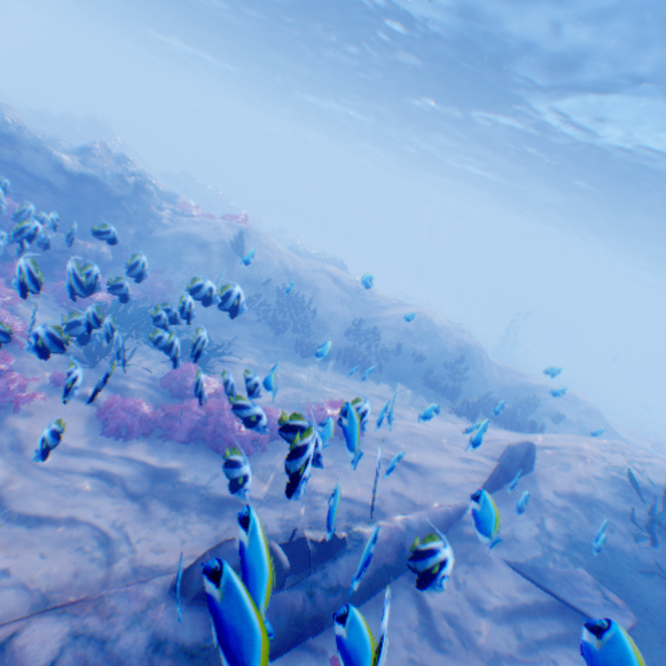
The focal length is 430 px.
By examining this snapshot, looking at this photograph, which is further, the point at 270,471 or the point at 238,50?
the point at 238,50

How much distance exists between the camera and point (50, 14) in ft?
152

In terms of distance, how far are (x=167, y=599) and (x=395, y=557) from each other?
3486mm

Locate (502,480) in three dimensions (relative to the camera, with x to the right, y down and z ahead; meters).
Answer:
(3.35, 2.91, 9.01)

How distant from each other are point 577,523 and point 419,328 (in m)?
9.63

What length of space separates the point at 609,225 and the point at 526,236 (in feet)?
90.3

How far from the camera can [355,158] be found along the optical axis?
56458 mm

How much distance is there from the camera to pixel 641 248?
36.5 meters

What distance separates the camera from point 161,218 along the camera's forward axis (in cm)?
1684

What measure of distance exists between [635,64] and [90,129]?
113ft

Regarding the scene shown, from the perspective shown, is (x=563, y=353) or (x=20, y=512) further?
(x=563, y=353)

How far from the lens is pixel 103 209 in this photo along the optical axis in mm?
14336

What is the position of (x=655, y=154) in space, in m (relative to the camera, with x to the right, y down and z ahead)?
(13.14, -7.38, 17.80)

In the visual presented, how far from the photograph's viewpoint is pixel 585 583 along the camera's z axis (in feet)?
24.2

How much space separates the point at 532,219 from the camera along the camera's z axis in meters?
45.1

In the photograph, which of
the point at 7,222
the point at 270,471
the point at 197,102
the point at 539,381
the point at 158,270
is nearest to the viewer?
the point at 270,471

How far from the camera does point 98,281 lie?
657 cm

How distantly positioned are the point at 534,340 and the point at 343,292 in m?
55.2

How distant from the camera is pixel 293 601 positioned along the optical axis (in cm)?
575

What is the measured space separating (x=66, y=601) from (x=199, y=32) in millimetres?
33612

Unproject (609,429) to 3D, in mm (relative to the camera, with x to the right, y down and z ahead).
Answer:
(11287, 3891, 18606)

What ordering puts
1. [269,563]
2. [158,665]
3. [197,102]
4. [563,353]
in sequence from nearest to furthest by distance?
[269,563] < [158,665] < [563,353] < [197,102]

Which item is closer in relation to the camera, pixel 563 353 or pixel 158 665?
pixel 158 665
